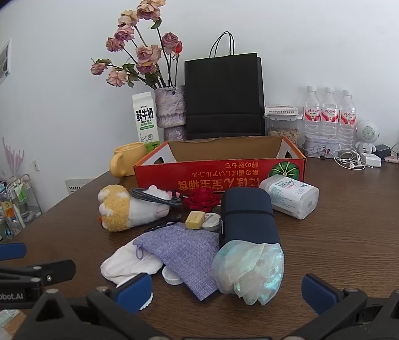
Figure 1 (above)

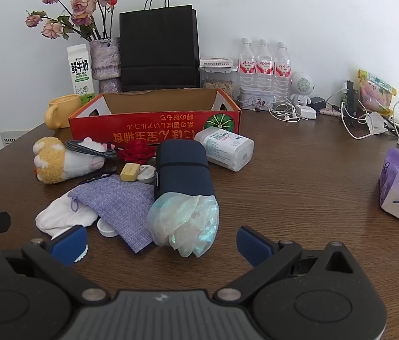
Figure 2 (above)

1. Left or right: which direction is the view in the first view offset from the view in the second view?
left
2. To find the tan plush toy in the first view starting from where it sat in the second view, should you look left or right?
right
